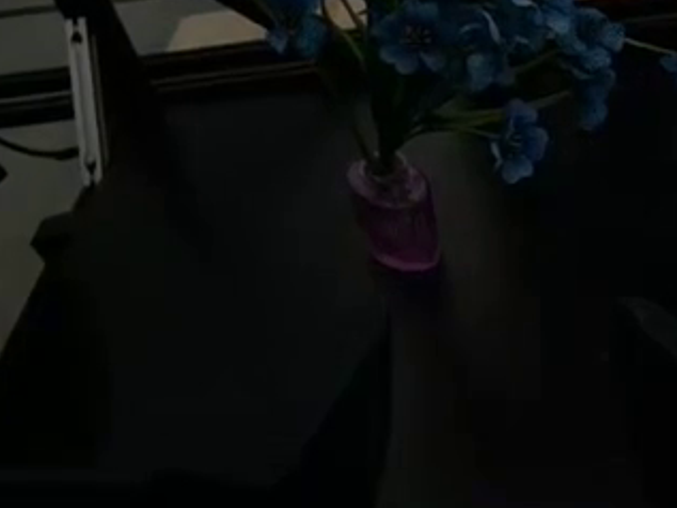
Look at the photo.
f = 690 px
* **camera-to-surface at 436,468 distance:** 40.0cm
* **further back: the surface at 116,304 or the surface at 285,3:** the surface at 116,304
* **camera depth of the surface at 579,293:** 45.5cm
